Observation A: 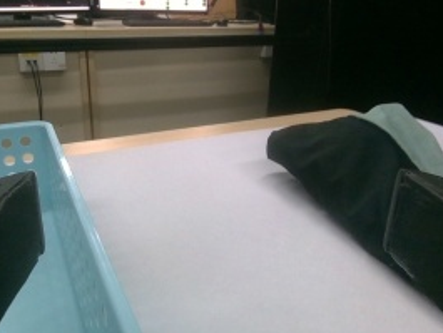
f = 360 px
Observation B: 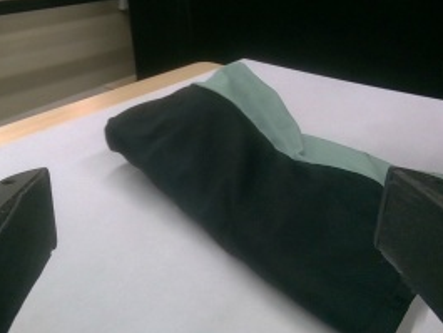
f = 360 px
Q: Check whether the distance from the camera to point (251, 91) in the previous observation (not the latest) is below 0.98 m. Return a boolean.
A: False
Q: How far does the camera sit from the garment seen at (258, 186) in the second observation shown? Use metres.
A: 0.266
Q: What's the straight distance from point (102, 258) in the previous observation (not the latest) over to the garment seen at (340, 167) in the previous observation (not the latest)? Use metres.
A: 0.263
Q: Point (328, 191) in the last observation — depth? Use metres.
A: 0.272
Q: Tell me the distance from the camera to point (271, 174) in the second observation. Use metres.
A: 0.278
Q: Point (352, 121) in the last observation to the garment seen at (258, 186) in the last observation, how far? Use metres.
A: 0.244
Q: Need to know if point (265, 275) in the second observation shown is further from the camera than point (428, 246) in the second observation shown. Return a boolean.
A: True
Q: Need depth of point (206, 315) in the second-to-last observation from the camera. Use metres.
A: 0.233
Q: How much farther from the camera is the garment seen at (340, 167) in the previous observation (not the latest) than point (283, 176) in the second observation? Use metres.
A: 0.071
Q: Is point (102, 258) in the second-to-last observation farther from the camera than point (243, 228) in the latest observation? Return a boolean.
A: False
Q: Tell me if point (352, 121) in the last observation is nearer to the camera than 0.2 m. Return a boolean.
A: False
